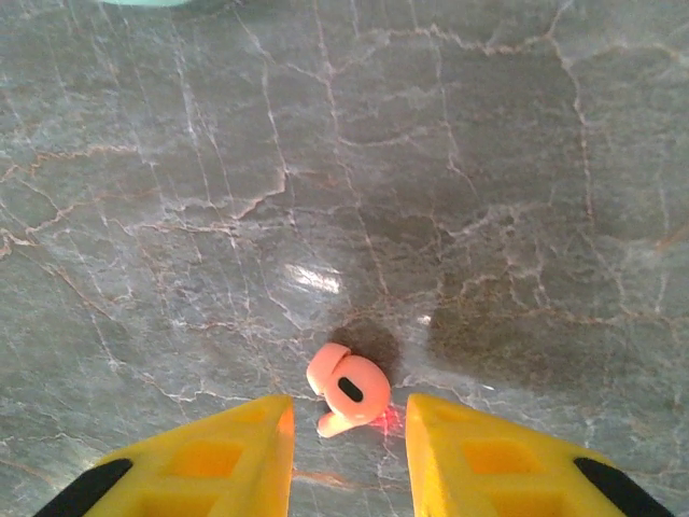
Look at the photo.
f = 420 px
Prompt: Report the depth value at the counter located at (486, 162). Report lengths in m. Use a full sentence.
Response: The counter located at (486, 162) is at a depth of 0.081 m.

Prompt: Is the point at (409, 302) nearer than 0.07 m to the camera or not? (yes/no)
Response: No.

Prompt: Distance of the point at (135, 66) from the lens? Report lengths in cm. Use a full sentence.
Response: Relative to the camera, the point at (135, 66) sits at a depth of 9.7 cm.

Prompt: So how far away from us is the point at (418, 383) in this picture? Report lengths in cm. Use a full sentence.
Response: Looking through the camera, the point at (418, 383) is about 10.6 cm away.

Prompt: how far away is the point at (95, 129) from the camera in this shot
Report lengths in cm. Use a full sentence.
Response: The estimated depth of the point at (95, 129) from the camera is 10.8 cm.

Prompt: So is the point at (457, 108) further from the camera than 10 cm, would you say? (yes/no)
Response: No.

